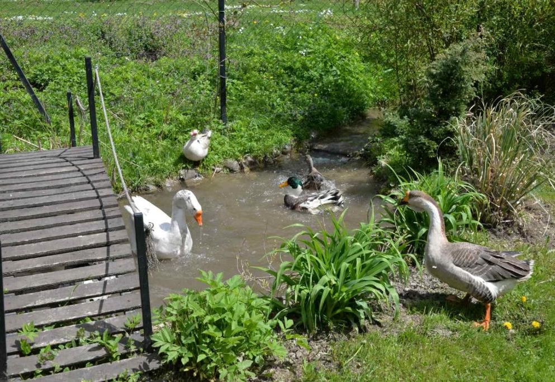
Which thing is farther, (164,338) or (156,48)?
(156,48)

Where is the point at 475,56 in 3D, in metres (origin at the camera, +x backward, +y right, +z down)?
(-7.03, 2.42, -1.64)

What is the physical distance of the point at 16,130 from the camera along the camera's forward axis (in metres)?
8.80

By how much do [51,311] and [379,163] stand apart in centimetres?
629

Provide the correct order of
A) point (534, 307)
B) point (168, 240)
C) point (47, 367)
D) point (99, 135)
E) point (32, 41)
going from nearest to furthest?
point (47, 367) → point (534, 307) → point (168, 240) → point (99, 135) → point (32, 41)

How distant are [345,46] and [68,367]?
35.9 ft

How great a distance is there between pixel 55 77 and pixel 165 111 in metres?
2.41

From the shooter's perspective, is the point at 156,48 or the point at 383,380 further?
the point at 156,48

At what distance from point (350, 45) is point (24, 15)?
8.47 meters

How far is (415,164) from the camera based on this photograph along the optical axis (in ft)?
25.4

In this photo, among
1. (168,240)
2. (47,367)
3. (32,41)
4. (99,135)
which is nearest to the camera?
(47,367)

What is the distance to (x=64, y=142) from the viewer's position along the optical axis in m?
8.27

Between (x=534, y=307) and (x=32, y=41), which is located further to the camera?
(x=32, y=41)

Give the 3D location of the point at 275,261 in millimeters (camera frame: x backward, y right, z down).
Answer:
(-6391, -25, 784)

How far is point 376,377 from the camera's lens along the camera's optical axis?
373 centimetres

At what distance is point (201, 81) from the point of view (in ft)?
36.5

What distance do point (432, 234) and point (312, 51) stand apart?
893 centimetres

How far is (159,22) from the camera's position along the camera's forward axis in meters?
14.5

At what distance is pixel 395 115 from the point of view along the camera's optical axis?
8734 millimetres

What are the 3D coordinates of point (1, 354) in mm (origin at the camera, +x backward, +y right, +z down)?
(-3143, -1511, 893)

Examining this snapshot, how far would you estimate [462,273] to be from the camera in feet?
14.2

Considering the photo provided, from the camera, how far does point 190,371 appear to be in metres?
3.58

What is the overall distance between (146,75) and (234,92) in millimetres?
1793
